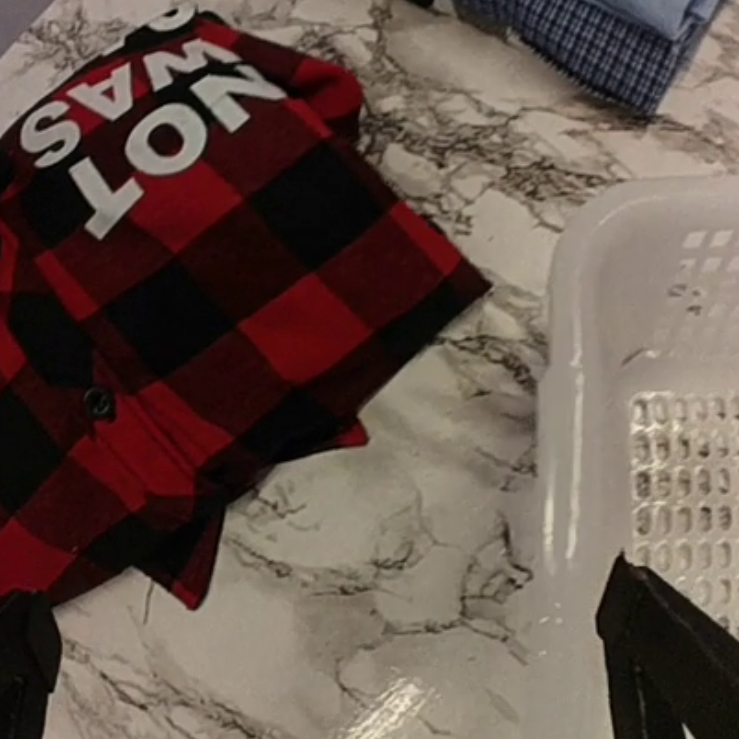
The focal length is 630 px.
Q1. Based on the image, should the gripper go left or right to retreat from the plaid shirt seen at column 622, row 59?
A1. Left

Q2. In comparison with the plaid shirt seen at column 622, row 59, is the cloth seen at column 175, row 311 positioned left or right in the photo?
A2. Left

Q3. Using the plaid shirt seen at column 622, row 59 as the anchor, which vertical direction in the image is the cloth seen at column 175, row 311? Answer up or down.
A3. Down

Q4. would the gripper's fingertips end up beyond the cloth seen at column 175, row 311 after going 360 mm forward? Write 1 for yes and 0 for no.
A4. 1

